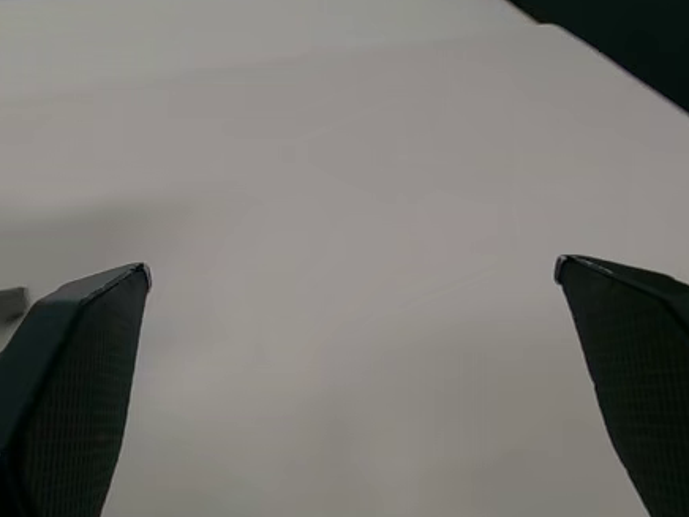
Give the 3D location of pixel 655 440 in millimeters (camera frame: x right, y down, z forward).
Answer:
(39, 23, 83)

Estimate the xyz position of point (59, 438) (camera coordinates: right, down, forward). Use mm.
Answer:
(-31, 20, 67)

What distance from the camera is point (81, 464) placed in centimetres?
7.2

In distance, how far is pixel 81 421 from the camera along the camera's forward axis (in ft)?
0.237

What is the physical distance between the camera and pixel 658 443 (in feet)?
0.270

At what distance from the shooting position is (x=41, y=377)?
2.51 inches

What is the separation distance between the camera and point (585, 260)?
0.330ft

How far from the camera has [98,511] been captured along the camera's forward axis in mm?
79

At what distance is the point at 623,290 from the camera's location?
0.289ft

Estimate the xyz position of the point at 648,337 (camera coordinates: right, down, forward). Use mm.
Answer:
(38, 10, 83)

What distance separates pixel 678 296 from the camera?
0.081m

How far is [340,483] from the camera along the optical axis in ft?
0.585
